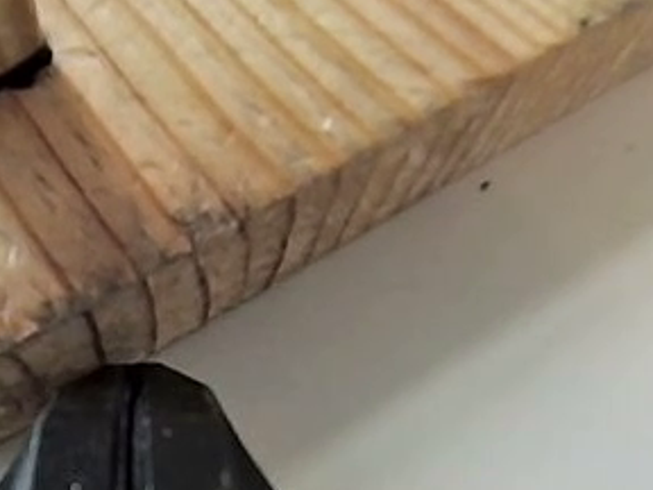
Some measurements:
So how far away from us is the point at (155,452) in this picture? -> Its depth is about 2.6 in.
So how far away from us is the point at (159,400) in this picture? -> Its depth is about 2.9 in.
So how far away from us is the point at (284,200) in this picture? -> Its depth is about 3.7 in.
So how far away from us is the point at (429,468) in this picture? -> Its depth is about 4.0 in.
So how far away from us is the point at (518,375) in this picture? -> Its depth is about 4.5 in.
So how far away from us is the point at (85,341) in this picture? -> Its depth is about 3.2 in.
